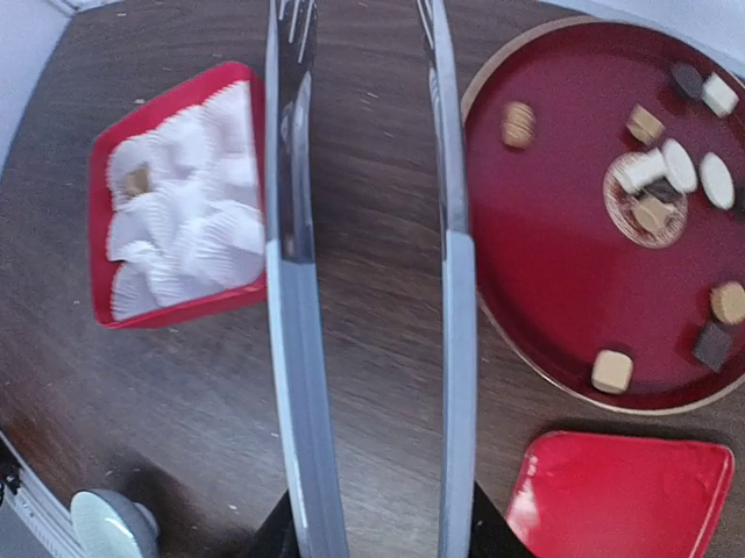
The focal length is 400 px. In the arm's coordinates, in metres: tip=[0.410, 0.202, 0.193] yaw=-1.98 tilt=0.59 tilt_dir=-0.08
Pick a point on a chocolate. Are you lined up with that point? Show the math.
Chocolate: at (711, 345)
Going straight down, the gripper lands at: (384, 487)
Offset right in the image ≈ 0.201 m
Offset up in the image ≈ 0.020 m
Image right, in the arm's axes = (cos(yaw), sin(yaw)) = (cos(-1.98), sin(-1.98)) = (-0.398, -0.917)
Image up, in the arm's axes = (-sin(yaw), cos(yaw)) = (0.917, -0.398)
Move = offset right × image right + offset up × image up = 0.201 × (-0.398, -0.917) + 0.020 × (0.917, -0.398) = (-0.062, -0.192) m
Goal = tip + move = (0.410, 0.202) + (-0.062, -0.192) = (0.348, 0.010) m
Length of the move = √((-0.062)² + (-0.192)²) = 0.202 m
Lined up (within 0.02 m)? 0.202 ≥ 0.02, so no
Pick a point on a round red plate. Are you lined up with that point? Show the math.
Round red plate: at (547, 267)
Going straight down, the gripper lands at: (384, 487)
Offset right in the image ≈ 0.079 m
Offset up in the image ≈ 0.082 m
Image right, in the arm's axes = (cos(yaw), sin(yaw)) = (cos(-1.98), sin(-1.98)) = (-0.398, -0.917)
Image up, in the arm's axes = (-sin(yaw), cos(yaw)) = (0.917, -0.398)
Move = offset right × image right + offset up × image up = 0.079 × (-0.398, -0.917) + 0.082 × (0.917, -0.398) = (0.044, -0.105) m
Goal = tip + move = (0.410, 0.202) + (0.044, -0.105) = (0.454, 0.097) m
Length of the move = √(0.044² + (-0.105)²) = 0.114 m
Lined up (within 0.02 m)? 0.114 ≥ 0.02, so no
